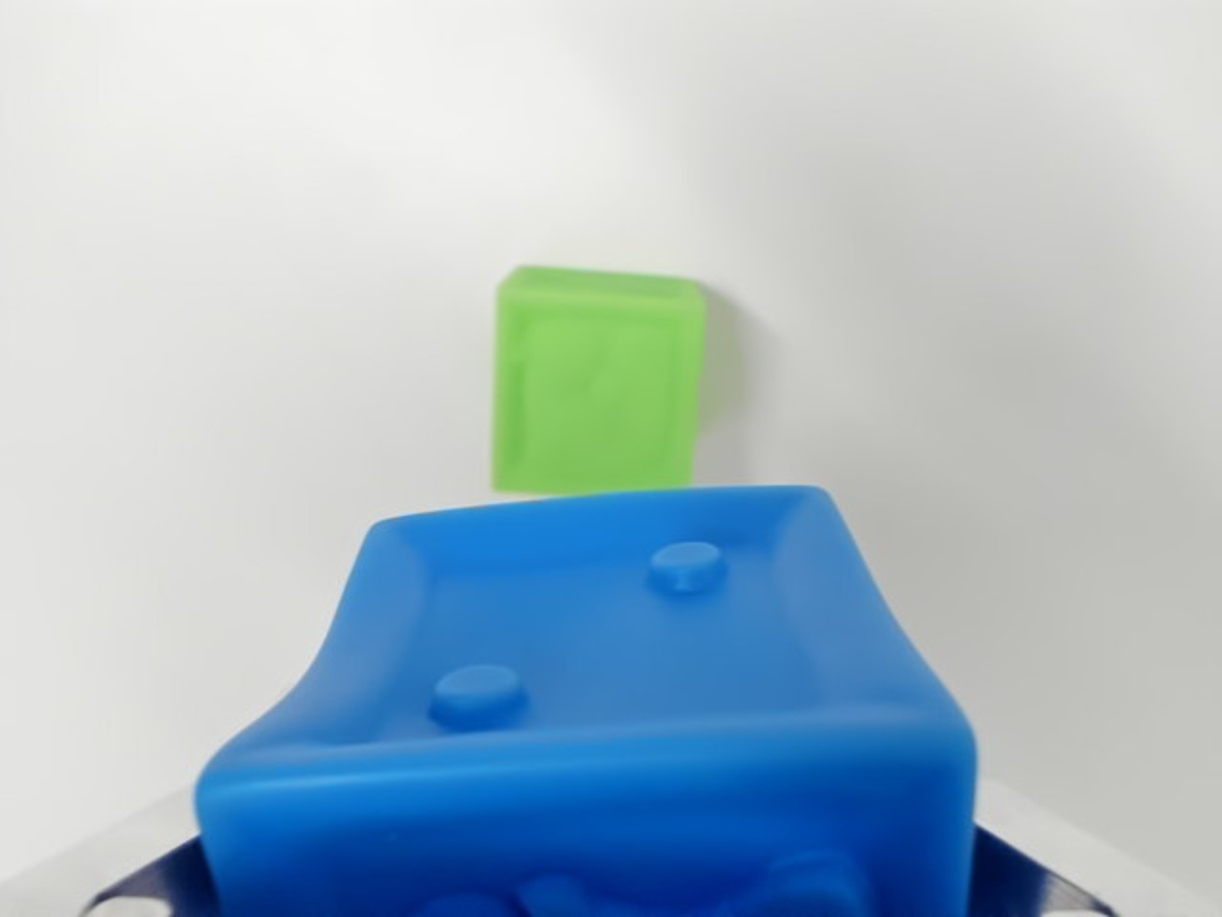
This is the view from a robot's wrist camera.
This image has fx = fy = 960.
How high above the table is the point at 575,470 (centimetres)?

Its height is 5 centimetres.

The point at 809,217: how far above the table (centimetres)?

Its height is 0 centimetres.

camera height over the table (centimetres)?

The camera is at 30 centimetres.

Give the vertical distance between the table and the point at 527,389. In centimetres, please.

Its height is 5 centimetres.

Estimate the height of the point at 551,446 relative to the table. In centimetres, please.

It's 5 centimetres up.

